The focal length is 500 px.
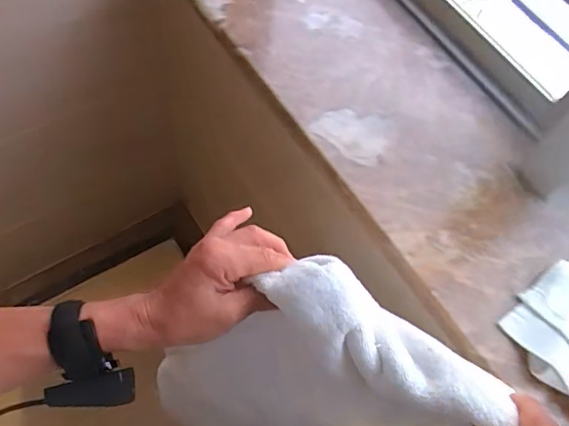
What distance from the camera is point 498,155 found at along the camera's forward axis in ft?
2.282

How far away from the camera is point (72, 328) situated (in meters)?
0.371

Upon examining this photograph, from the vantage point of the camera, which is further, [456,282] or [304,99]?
[304,99]

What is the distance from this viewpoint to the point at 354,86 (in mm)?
736

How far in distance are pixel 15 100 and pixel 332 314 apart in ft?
2.688

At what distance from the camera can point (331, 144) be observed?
67.4 cm

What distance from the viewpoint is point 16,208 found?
107.5 centimetres

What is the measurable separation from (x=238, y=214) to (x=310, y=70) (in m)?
0.345

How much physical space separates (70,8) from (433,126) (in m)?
0.627

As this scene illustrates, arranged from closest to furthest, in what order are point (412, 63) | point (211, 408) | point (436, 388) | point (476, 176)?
point (436, 388), point (211, 408), point (476, 176), point (412, 63)

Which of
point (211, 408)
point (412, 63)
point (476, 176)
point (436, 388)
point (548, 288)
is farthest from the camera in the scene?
point (412, 63)

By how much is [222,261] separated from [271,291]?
4.6 cm

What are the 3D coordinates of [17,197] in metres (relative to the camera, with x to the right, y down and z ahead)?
(-0.583, -0.034, 1.060)

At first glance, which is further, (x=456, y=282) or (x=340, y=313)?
(x=456, y=282)

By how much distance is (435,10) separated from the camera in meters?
0.887

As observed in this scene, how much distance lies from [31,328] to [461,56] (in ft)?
2.356

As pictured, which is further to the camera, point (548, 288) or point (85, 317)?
point (548, 288)

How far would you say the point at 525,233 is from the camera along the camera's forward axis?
0.652m

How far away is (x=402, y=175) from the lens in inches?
26.18

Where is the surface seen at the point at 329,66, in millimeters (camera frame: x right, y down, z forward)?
(65, -213, 750)

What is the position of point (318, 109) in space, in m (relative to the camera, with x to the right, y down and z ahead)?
(0.046, -0.140, 0.700)

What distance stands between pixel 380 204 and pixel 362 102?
16.9 cm

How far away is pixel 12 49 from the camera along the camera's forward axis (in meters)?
0.829
